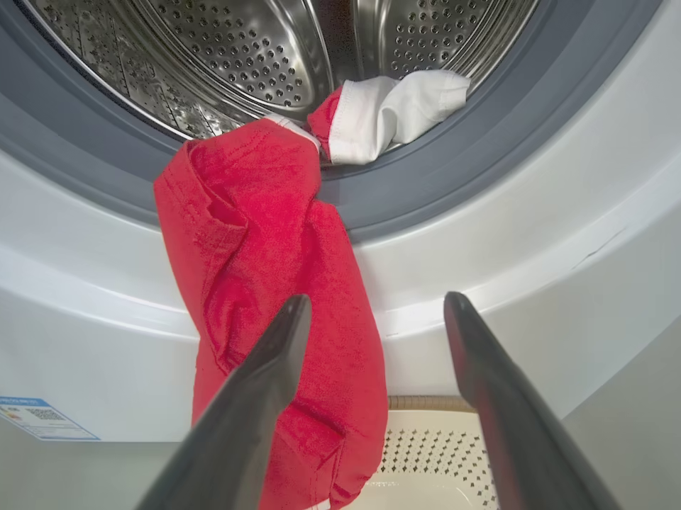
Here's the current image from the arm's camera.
Prompt: Estimate how far the spot at 367,338 lies from the spot at 85,179 in the physical scene. Roughly is fine. Tell me briefly.
Response: approx 18 centimetres

Prompt: Find out if the spot at 6,452 is farther than 20 centimetres from the camera
Response: Yep

Prompt: Depth of the spot at 601,53 from the viewer? Roughly is fine. Tell me briefly.
Response: I'd estimate 14 centimetres.

Prompt: Can you tell how far the spot at 513,234 is from the camera? Roughly is fine. Tell me briefly.
Response: About 20 centimetres.

